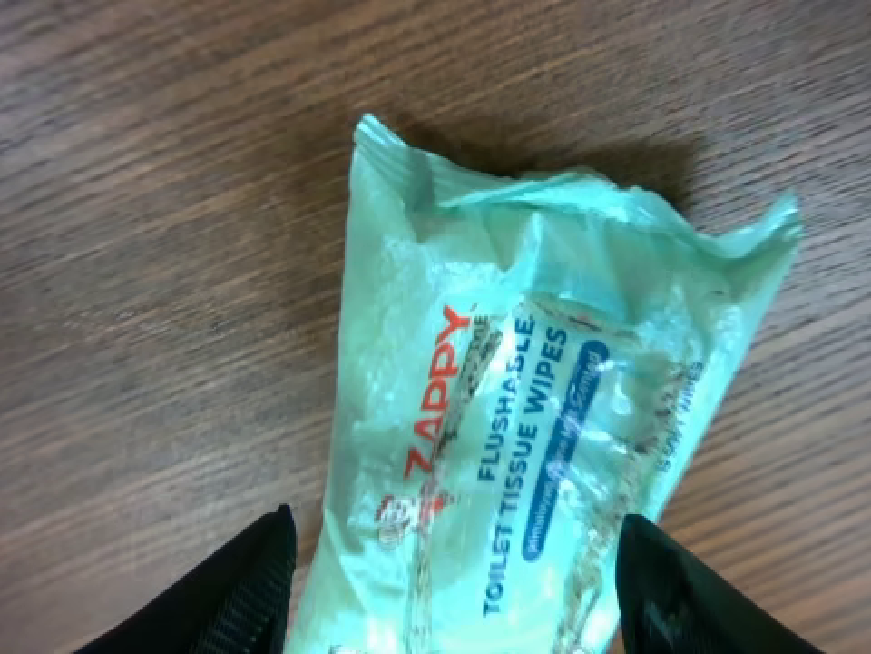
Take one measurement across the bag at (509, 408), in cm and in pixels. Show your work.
Actual size ≈ 6.3 cm
Opposite edges: (339, 385), (700, 434)
Size in the image = √((700 − 339)² + (434 − 385)²) = 364 px
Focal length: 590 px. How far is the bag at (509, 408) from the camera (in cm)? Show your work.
Depth = focal length × actual size ÷ size in the image = 590 × 6.3 ÷ 364 = 10.2 cm
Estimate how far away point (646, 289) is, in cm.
9.5
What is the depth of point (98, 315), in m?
0.10
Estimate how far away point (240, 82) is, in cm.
9.0
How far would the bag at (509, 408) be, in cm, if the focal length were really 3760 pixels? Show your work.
Depth = focal length × actual size ÷ size in the image = 3760 × 6.3 ÷ 364 = 65.1 cm
